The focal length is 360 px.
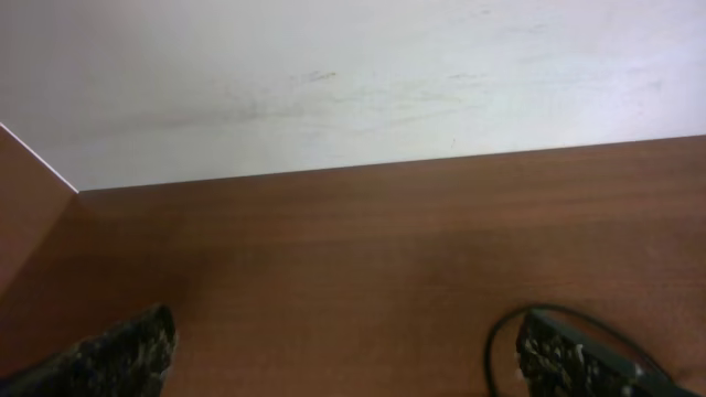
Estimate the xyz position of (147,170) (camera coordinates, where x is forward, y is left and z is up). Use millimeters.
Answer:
(642, 373, 53)

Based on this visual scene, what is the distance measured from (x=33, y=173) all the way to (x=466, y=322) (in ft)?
2.42

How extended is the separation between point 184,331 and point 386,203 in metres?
0.33

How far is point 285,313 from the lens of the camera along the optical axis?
45.4cm

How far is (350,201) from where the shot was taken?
1.859 ft

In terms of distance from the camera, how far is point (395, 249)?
49.3 cm

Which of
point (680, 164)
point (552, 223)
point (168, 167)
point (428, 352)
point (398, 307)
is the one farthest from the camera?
point (168, 167)

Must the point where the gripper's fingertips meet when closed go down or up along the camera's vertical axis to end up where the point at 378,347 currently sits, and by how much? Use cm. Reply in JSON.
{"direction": "down", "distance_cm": 13.6}

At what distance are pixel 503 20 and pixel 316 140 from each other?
0.31 meters

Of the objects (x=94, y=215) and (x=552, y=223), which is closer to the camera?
(x=552, y=223)

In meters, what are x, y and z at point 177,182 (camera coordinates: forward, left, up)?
(0.664, 0.329, 0.032)

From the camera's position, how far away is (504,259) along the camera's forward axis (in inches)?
18.04

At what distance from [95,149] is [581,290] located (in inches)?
30.03

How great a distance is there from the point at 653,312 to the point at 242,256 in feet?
1.68

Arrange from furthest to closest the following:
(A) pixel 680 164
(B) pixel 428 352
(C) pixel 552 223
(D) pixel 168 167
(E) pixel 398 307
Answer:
(D) pixel 168 167 → (A) pixel 680 164 → (C) pixel 552 223 → (E) pixel 398 307 → (B) pixel 428 352

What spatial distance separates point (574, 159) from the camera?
55.4 centimetres

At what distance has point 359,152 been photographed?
59.8cm

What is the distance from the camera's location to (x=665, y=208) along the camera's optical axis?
1.549 ft

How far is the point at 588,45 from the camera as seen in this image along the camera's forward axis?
0.45 meters

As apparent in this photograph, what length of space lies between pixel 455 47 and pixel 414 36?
56 mm

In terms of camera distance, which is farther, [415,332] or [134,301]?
[134,301]

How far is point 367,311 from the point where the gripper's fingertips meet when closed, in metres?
0.36

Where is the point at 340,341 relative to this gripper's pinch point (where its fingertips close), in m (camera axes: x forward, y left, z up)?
(0.324, 0.015, -0.133)

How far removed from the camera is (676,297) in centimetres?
39.6

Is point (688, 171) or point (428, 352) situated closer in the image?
point (428, 352)

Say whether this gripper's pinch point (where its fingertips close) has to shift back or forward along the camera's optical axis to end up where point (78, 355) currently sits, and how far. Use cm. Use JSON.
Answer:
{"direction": "back", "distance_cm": 3.1}

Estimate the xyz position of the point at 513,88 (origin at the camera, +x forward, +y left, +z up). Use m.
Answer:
(0.501, -0.224, 0.156)
